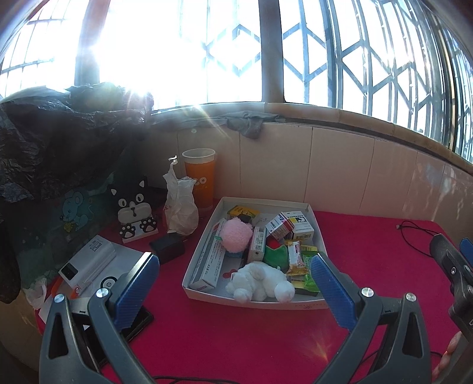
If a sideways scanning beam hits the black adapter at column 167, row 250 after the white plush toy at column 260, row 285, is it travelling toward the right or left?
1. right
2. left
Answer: 2
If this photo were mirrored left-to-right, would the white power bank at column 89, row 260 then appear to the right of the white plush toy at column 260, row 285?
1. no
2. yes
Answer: 2
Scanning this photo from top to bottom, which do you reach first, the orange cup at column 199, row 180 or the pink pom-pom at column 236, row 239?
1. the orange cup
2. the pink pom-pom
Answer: 1
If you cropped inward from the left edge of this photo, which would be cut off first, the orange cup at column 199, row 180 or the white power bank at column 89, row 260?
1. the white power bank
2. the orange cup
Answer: 1
